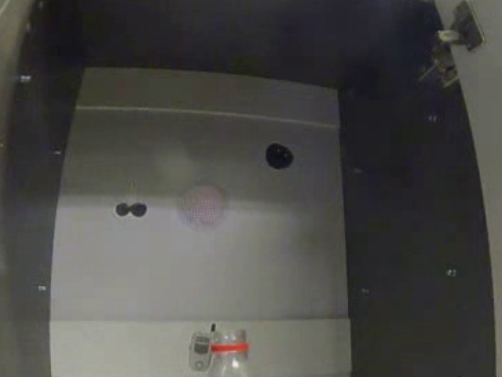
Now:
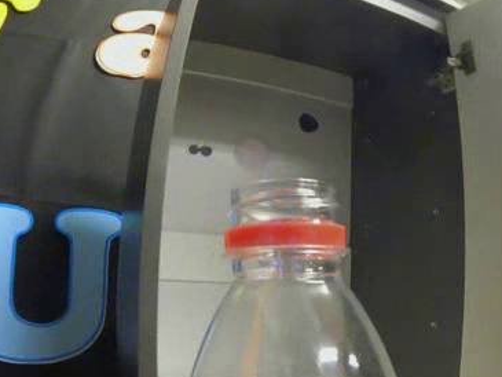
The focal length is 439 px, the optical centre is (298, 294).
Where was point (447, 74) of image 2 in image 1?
[444, 57]
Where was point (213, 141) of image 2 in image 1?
[148, 194]
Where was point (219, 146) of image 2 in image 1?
[156, 201]
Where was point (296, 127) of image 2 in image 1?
[262, 163]
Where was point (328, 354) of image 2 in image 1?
moved
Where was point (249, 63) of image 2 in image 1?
[193, 87]
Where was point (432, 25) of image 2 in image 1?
out of view
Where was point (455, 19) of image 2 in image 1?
out of view
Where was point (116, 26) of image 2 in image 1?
hidden
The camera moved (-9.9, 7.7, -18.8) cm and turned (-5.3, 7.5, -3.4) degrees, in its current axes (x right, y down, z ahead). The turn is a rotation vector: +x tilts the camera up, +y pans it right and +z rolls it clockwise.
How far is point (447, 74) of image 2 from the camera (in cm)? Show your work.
Match in image 1: (444, 57)
Lens distortion: too large to triangulate
Depth by eye ≈ 51.1 cm
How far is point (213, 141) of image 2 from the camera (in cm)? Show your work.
Match in image 1: (148, 194)
Lens distortion: too large to triangulate
Depth by eye ≈ 62.8 cm
